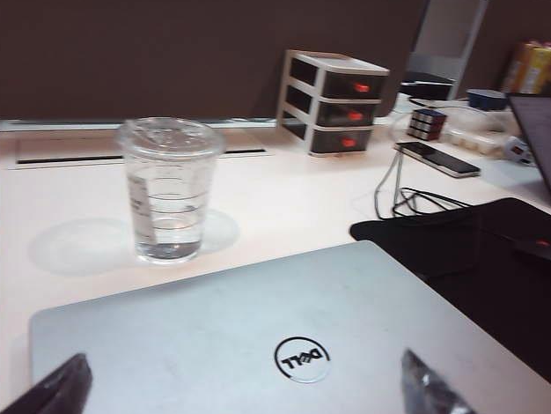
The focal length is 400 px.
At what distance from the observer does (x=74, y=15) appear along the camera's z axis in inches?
23.51

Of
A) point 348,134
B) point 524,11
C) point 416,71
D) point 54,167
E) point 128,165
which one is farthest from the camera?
point 416,71

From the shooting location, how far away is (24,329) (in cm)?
29.9

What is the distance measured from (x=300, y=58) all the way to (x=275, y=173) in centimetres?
24.2

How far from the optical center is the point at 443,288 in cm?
40.2

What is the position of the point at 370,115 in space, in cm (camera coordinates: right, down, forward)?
(17.3, -16.6, 72.7)

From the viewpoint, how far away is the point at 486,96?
0.91 meters

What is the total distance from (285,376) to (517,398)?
0.537 ft

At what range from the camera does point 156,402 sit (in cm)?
24.0

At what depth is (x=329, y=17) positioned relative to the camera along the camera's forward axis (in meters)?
0.78

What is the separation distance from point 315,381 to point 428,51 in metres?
1.25

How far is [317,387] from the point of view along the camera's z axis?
26.4cm

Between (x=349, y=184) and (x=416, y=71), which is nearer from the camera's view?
(x=349, y=184)

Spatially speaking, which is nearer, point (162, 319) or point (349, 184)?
point (162, 319)

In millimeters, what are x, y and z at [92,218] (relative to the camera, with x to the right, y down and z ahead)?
(-201, 12, 447)

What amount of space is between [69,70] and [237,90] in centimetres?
28.3

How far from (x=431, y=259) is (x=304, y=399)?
259 millimetres

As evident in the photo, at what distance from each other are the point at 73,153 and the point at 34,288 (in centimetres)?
30.6

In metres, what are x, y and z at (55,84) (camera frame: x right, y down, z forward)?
(-0.343, -0.191, 0.632)

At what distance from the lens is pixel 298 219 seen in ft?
1.67

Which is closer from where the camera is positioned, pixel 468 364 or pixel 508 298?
pixel 468 364

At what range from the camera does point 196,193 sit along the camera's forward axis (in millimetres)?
360

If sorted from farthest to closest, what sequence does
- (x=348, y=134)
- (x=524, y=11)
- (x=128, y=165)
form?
(x=524, y=11) → (x=348, y=134) → (x=128, y=165)
